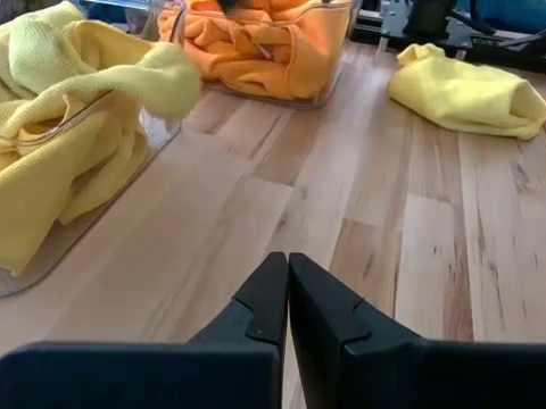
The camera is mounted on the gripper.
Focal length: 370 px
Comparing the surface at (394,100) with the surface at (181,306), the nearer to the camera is the surface at (181,306).
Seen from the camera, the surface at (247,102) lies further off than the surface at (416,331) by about 0.188 m.
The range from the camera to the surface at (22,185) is 0.171 m.
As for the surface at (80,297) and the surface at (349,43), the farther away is the surface at (349,43).
